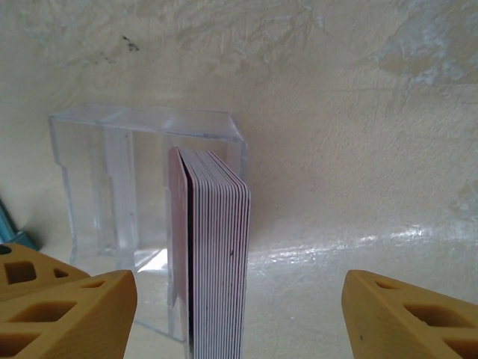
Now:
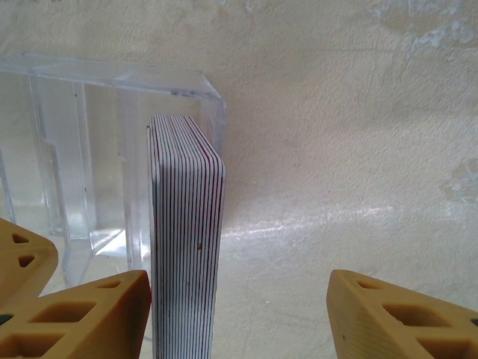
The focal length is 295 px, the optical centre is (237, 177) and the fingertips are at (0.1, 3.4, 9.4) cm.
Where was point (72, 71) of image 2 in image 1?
[122, 120]
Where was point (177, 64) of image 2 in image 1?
[208, 107]
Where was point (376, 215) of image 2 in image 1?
[389, 233]
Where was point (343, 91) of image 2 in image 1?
[351, 124]
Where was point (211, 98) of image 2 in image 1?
[236, 140]
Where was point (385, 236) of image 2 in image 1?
[400, 254]
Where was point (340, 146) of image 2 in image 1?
[351, 171]
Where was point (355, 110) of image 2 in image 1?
[363, 140]
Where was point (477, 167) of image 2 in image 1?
out of view
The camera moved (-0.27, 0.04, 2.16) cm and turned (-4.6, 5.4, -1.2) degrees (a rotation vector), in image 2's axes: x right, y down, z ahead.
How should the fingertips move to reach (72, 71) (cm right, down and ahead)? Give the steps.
Match in image 1: (122, 120)
Lens distortion: small, but the parallax is too slight for a reliable depth
Estimated depth ~ 14.7 cm
Right of the camera = (x - centre x) * depth / focal length = (72 - 237) * 14.7 / 295 = -8.2 cm
Down from the camera = (y - centre y) * depth / focal length = (71 - 177) * 14.7 / 295 = -5.3 cm
Offset = (right, down, depth) - fingertips = (-8.2, -5.3, 14.7) - (0.1, 3.4, 9.4) = (-8.3, -8.7, 5.3) cm
Between the fingers? no
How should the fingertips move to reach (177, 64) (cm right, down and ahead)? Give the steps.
Match in image 1: (208, 107)
Lens distortion: small, but the parallax is too slight for a reliable depth
Estimated depth ~ 13.8 cm
Right of the camera = (x - centre x) * depth / focal length = (177 - 237) * 13.8 / 295 = -2.8 cm
Down from the camera = (y - centre y) * depth / focal length = (64 - 177) * 13.8 / 295 = -5.3 cm
Offset = (right, down, depth) - fingertips = (-2.8, -5.3, 13.8) - (0.1, 3.4, 9.4) = (-2.9, -8.7, 4.4) cm
Between the fingers? no
